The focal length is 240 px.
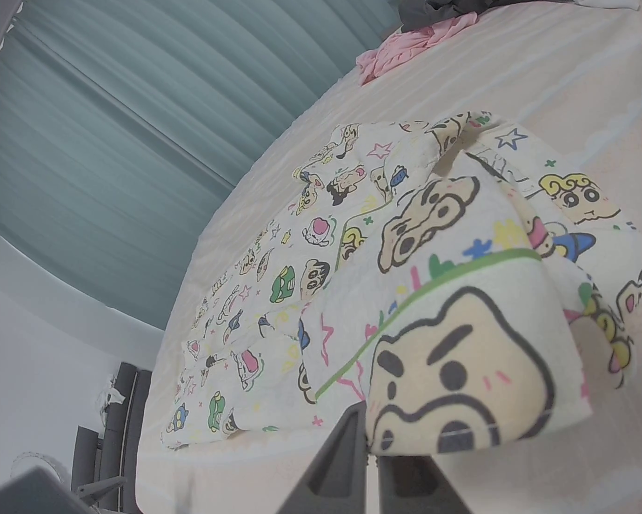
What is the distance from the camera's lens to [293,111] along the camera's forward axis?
1353mm

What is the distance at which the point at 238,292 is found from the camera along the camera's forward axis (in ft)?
1.267

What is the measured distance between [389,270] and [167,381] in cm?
67.5

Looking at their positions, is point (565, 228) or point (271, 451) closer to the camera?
point (565, 228)

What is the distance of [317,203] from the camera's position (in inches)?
12.80

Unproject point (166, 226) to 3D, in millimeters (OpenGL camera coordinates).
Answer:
(-1117, 230, -1624)

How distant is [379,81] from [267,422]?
0.665 metres

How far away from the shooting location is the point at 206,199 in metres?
1.574

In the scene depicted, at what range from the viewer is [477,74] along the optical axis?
0.224 meters

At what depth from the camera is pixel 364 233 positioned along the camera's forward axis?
0.604 ft

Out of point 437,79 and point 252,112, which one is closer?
point 437,79

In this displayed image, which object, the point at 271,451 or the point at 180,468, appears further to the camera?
the point at 180,468

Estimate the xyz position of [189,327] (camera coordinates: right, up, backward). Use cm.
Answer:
(-33.2, -16.6, -56.0)

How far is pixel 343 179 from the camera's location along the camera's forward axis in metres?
0.283

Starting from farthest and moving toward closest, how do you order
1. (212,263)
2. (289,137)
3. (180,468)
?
(289,137)
(212,263)
(180,468)

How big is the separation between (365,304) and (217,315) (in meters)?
0.363

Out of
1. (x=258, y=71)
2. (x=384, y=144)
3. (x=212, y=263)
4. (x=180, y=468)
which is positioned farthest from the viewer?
(x=258, y=71)

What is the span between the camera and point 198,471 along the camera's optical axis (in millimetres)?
229

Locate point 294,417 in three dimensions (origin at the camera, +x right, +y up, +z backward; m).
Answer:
(-0.021, -0.106, -0.143)

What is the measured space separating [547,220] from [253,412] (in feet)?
0.791

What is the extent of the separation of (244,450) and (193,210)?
170.6 centimetres

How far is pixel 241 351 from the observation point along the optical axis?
0.772 ft

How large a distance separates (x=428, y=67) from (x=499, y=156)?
1.138 ft
